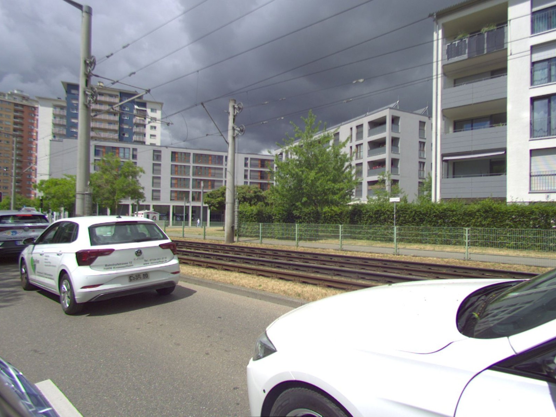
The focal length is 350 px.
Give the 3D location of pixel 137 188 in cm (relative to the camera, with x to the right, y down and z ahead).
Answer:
(-1680, -227, 4230)

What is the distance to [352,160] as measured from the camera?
20619 millimetres

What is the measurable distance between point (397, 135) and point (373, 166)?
18.4 ft

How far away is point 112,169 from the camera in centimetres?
4398

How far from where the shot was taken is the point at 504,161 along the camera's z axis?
22.9 metres

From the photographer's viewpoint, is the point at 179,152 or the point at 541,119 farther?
the point at 179,152

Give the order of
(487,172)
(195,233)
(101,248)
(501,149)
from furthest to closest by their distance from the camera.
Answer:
(195,233)
(487,172)
(501,149)
(101,248)

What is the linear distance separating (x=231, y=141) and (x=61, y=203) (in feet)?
146

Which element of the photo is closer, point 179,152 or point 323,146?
point 323,146

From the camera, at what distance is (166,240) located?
599cm

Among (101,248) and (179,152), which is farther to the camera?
(179,152)

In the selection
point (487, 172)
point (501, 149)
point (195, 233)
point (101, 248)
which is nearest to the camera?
point (101, 248)

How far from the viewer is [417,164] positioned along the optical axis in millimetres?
47504

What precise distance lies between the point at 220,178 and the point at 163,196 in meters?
13.0

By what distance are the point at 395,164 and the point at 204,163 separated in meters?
46.4

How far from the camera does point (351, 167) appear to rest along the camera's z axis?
2150 cm

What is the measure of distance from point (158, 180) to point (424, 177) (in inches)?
2137

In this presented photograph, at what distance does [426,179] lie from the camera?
4825 cm

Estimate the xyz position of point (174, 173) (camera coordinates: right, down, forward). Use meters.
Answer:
(-22.64, -7.51, 77.19)

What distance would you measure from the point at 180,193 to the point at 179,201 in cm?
171

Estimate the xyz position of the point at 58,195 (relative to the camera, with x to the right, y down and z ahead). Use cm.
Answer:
(-3381, -187, 5484)

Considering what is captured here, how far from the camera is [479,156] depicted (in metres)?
19.9

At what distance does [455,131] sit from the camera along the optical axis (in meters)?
22.9
